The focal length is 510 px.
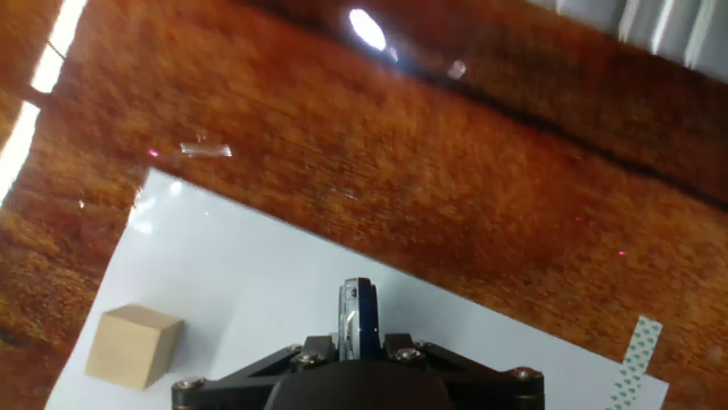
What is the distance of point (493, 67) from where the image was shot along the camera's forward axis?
281 mm

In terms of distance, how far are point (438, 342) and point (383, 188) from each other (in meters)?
0.087

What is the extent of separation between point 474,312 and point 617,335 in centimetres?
7.7

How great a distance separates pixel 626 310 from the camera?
0.276 metres

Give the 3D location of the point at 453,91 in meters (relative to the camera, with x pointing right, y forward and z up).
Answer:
(0.047, 0.280, 0.059)

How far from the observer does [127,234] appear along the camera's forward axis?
0.897 feet

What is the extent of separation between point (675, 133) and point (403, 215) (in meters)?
0.155

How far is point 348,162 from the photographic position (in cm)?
27.7

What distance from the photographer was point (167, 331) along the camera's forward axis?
0.835 feet

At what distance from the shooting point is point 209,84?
0.910 feet

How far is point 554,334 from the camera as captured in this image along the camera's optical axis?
27.5 centimetres

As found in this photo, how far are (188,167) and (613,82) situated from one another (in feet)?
0.771

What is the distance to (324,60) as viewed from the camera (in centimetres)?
27.9

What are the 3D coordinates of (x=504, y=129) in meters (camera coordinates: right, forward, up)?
(0.074, 0.279, 0.039)

